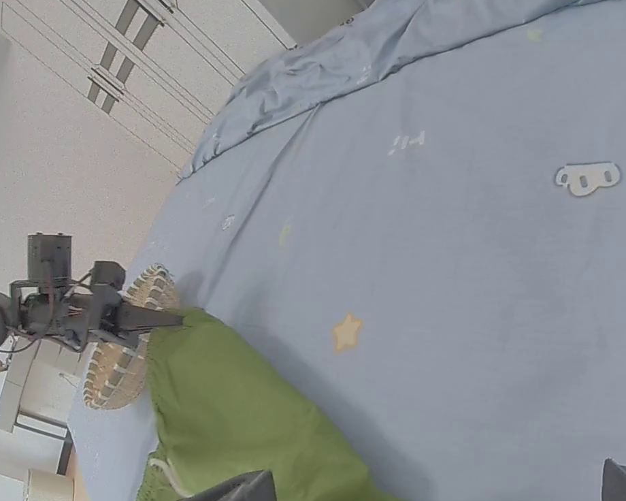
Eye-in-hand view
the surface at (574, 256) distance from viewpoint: 19.0 cm
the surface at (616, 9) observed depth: 29.1 cm
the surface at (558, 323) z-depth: 17.5 cm
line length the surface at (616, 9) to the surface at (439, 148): 30.8 cm
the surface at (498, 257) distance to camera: 23.5 cm
